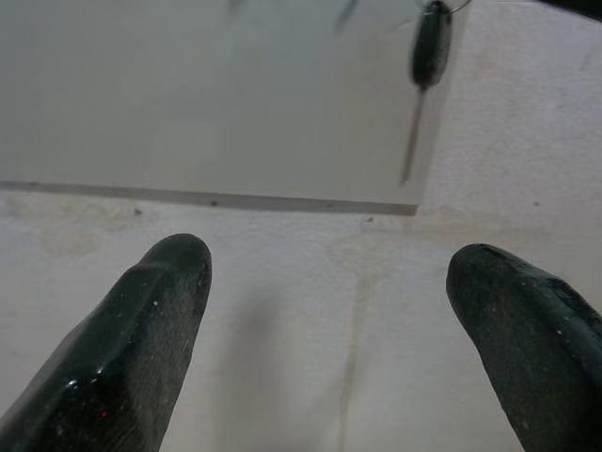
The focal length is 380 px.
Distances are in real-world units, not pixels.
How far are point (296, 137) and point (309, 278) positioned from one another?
11.4 cm

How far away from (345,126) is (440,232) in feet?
0.386

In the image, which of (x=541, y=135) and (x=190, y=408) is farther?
(x=190, y=408)

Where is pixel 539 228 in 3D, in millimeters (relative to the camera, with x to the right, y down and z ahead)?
(191, 3, 318)

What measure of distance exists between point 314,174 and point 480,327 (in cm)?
19.7

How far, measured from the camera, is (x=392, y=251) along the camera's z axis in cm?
31.1

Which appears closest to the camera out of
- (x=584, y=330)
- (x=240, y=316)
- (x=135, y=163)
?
(x=584, y=330)

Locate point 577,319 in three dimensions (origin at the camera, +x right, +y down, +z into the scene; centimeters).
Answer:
(4.6, 1.6, 6.5)

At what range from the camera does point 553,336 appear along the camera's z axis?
0.065 metres

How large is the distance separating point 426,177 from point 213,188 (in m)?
0.154

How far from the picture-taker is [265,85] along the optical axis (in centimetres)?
24.4

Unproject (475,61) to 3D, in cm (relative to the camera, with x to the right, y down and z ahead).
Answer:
(11.1, -10.8, 25.5)

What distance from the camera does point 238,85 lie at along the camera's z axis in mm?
243

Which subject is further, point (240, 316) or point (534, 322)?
point (240, 316)

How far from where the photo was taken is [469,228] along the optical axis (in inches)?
12.20

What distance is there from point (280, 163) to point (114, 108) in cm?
11.0

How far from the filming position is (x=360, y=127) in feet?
0.861

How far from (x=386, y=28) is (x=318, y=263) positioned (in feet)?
0.561

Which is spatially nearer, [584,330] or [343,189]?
[584,330]

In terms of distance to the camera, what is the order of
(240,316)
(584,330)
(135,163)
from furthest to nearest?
1. (240,316)
2. (135,163)
3. (584,330)

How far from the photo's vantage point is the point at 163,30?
0.225 metres

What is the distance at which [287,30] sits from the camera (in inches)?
9.15

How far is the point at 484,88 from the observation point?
0.864ft
